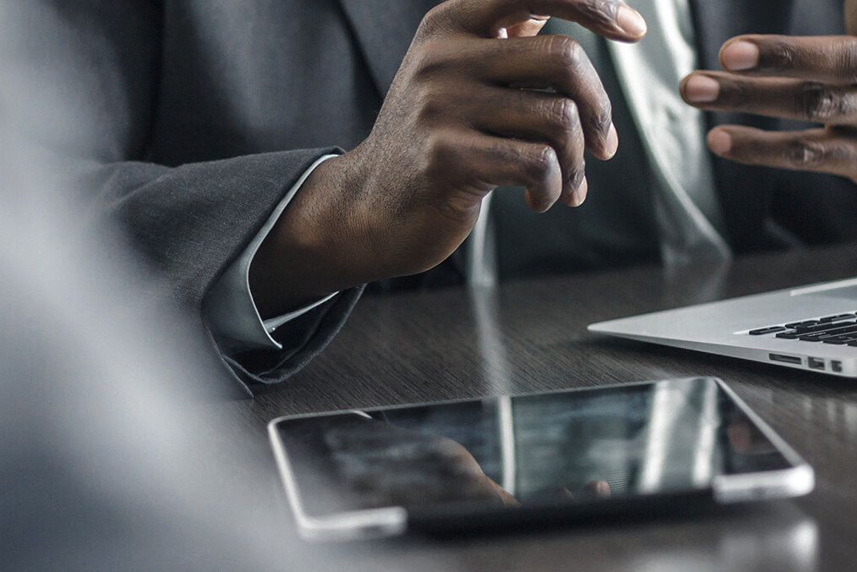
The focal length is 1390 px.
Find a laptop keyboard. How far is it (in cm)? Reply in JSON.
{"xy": [823, 329], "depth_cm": 58.2}
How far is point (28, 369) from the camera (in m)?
0.592
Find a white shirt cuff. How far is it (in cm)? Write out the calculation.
Location: (240, 300)
Opposite edges: (229, 348), (325, 155)
Apparent size = √((325 - 229)² + (348 - 155)²) = 216 px
True size ≈ 10.4 cm
Depth = focal length · true size / apparent size = 1390 · 10.4 / 216 = 66.9 cm
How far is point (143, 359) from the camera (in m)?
0.622
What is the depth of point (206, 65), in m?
0.982
